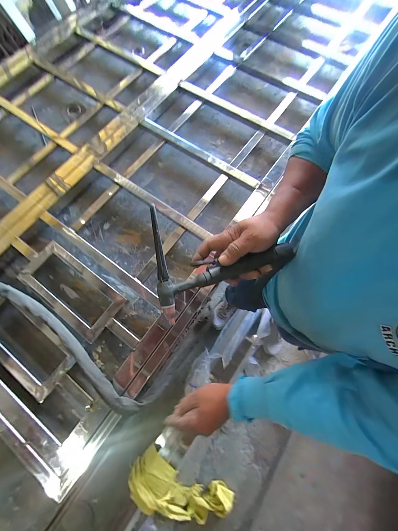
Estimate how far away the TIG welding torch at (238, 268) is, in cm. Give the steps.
Edge pixels: (155, 254), (295, 254)
True size ≈ 21.5 cm
Apparent size = 295 - 155 = 140 px
Focal length ≈ 210 px
Distance from the camera = focal length · true size / apparent size = 210 · 21.5 / 140 = 32.2 cm
